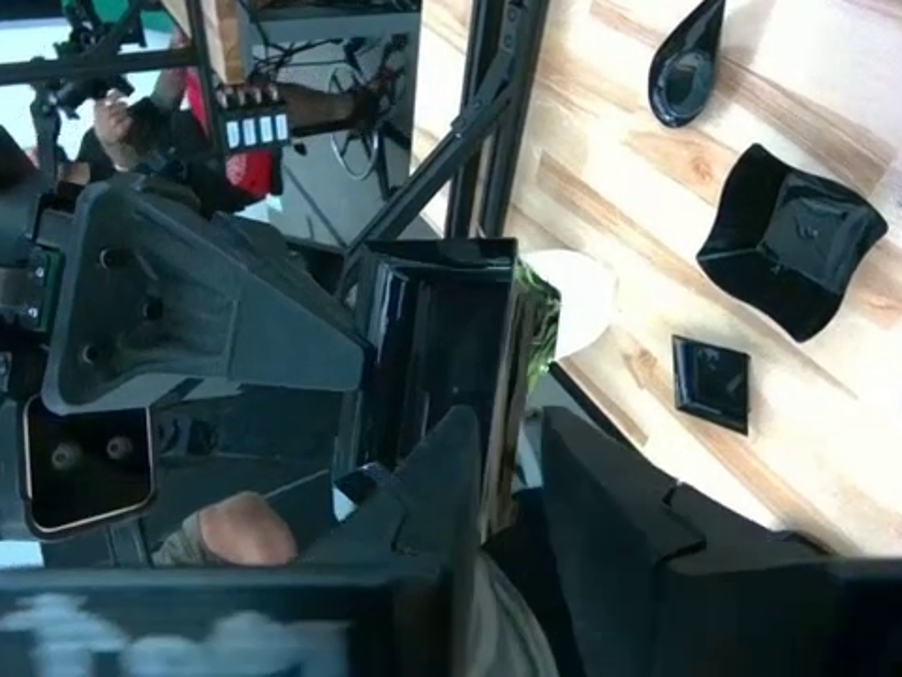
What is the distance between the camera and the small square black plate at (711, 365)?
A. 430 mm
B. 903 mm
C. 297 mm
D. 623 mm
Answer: A
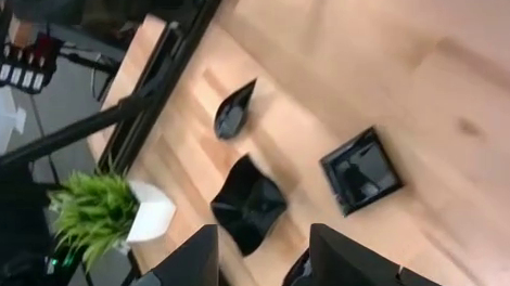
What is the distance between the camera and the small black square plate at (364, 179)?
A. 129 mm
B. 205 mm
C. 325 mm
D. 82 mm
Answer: C
